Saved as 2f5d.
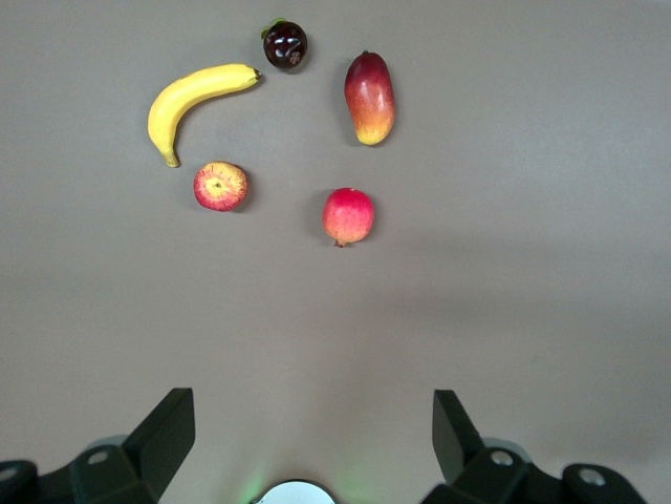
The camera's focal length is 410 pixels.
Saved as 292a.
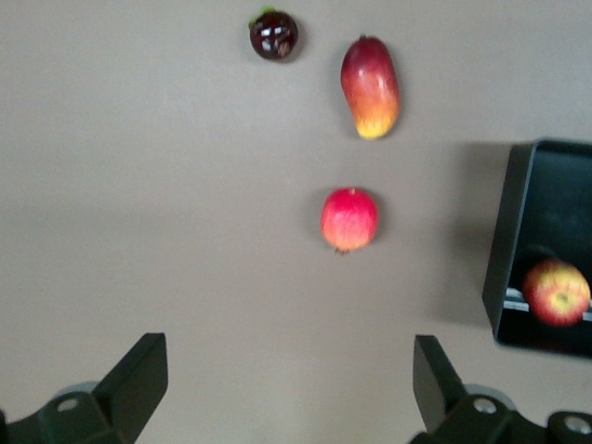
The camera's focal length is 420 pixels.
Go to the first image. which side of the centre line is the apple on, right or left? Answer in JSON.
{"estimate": "left"}
